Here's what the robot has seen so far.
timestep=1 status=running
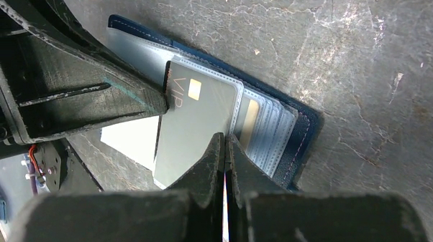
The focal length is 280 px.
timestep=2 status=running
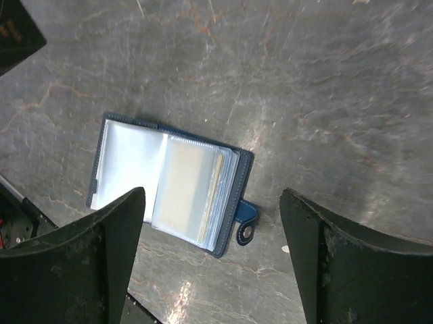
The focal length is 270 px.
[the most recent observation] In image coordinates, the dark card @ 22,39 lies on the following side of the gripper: left.
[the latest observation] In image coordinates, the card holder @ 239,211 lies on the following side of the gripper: right.
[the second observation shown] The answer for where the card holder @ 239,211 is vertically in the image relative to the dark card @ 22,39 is down.
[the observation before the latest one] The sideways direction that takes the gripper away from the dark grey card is right.
